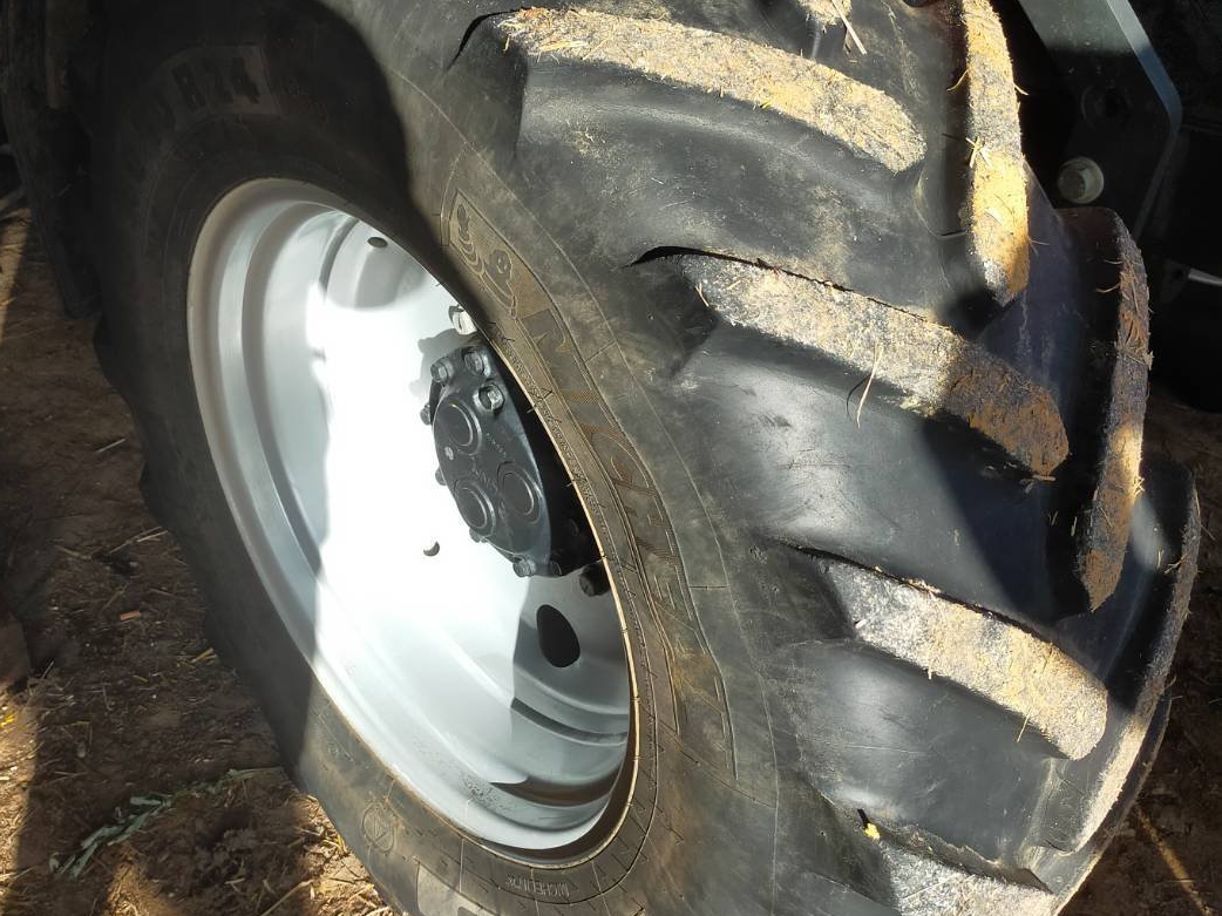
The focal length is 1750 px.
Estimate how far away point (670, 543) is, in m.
1.27
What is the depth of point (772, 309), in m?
1.18
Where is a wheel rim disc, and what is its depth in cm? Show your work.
Position in the image: (392, 530)
Edge pixels: (225, 197), (558, 848)
Apparent size = √((558 − 225)² + (848 − 197)²) = 731 px
Physical size ≈ 76.9 cm
Distance = focal length × physical size / apparent size = 1750 × 76.9 / 731 = 184.1 cm
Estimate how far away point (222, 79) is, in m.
1.50
